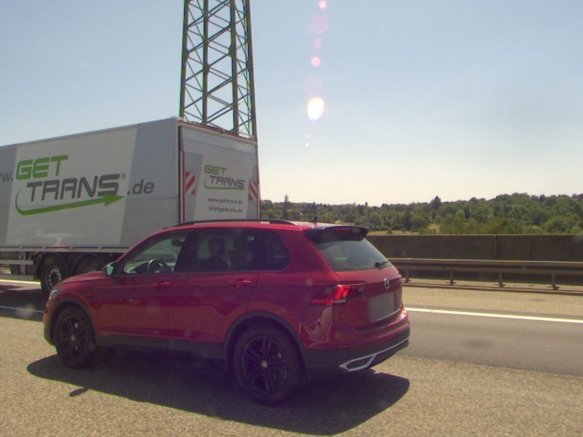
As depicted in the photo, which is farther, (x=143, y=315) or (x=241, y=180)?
(x=241, y=180)

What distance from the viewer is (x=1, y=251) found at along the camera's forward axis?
14182 millimetres

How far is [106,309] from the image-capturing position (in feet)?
18.7

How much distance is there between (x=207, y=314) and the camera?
495 centimetres

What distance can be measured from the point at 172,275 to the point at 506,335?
5.25m

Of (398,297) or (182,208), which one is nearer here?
(398,297)

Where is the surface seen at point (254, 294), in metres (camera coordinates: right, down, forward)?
(-0.34, 0.66, 4.79)

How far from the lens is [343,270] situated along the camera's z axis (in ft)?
14.5

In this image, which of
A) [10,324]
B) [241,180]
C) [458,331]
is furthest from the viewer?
[241,180]

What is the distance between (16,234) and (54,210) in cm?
153

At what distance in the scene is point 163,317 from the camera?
5.27 m

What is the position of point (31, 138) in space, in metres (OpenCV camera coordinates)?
(-6.03, -1.79, 12.38)

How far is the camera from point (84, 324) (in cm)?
597

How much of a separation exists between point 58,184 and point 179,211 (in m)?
3.83

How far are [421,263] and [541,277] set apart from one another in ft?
10.7

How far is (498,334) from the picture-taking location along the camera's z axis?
26.3 feet

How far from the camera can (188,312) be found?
511cm

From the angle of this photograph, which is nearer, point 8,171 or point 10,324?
point 10,324

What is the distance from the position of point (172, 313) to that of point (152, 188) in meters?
5.69

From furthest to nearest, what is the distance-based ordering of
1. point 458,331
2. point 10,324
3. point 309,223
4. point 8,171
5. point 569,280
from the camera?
point 569,280
point 8,171
point 10,324
point 458,331
point 309,223

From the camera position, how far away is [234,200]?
11.5 m

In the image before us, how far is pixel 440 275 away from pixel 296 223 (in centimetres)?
1200

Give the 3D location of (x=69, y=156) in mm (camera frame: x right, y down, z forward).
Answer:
(-4913, -1326, 11786)
